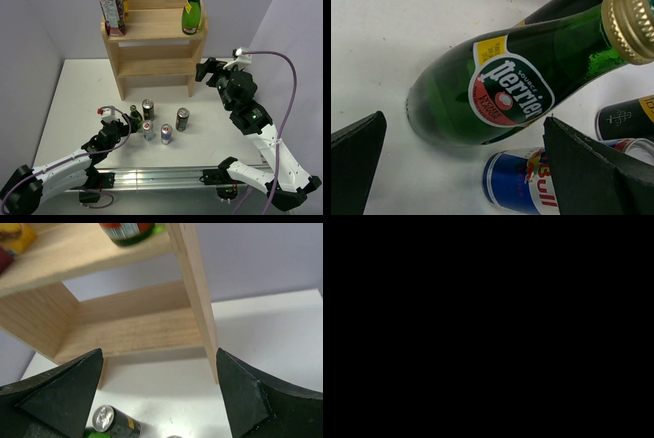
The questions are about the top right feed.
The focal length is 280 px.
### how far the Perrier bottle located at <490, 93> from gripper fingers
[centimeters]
2

